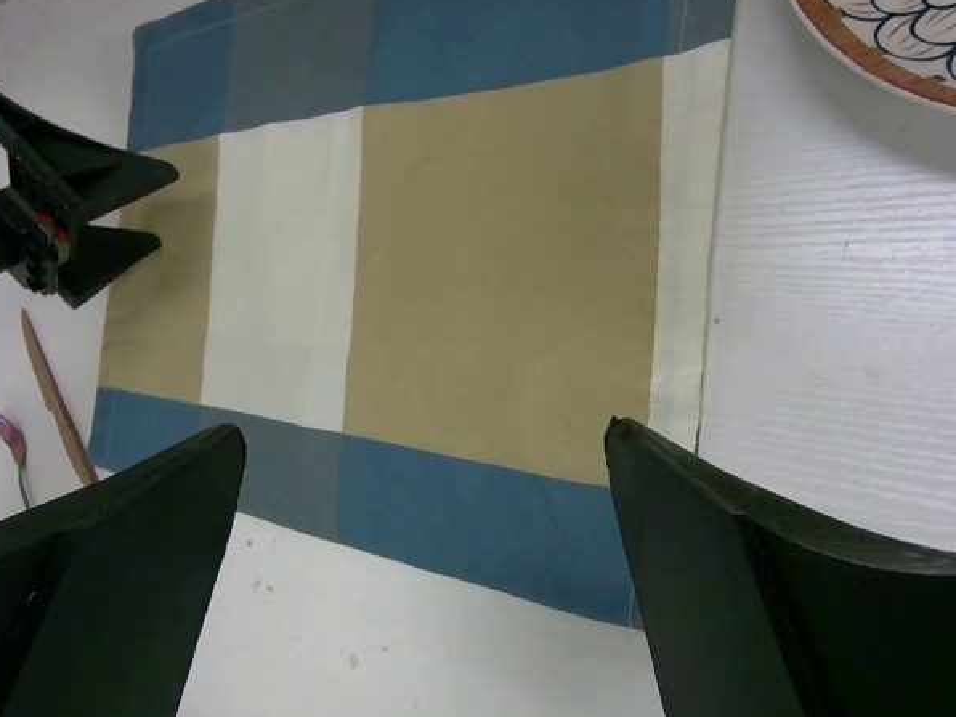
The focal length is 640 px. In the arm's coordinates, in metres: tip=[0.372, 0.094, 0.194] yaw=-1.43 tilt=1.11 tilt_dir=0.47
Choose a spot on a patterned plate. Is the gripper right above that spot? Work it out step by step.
Patterned plate: pixel (883, 16)
Spot straight below the gripper: (634, 437)
Gap right in the image ≈ 0.105 m
Gap up in the image ≈ 0.151 m
Image right, in the arm's axes = (cos(yaw), sin(yaw)) = (cos(-1.43), sin(-1.43)) = (0.140, -0.990)
Image up, in the arm's axes = (-sin(yaw), cos(yaw)) = (0.990, 0.140)
Move = gap right × image right + gap up × image up = 0.105 × (0.140, -0.990) + 0.151 × (0.990, 0.140) = (0.164, -0.083) m
Target = tip + move = (0.372, 0.094) + (0.164, -0.083) = (0.536, 0.011) m
Distance to move = √(0.164² + (-0.083)²) = 0.184 m
Lined up (within 0.02 m)? 0.184 ≥ 0.02, so no
